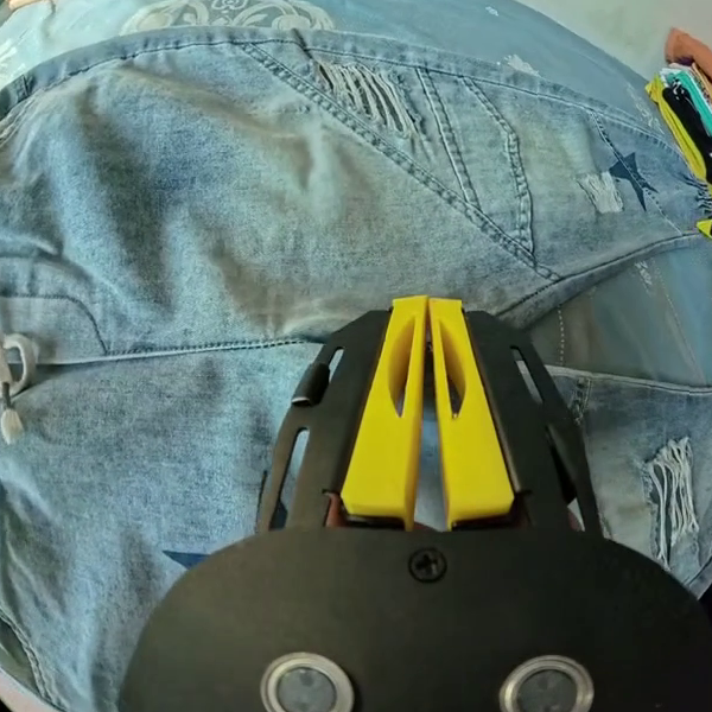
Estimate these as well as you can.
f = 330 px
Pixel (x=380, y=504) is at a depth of 67 mm.
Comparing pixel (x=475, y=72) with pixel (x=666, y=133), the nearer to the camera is pixel (x=475, y=72).
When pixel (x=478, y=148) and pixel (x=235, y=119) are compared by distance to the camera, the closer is pixel (x=235, y=119).
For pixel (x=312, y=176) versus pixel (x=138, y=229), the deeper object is pixel (x=312, y=176).
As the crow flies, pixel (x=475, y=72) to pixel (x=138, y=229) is 403 mm.
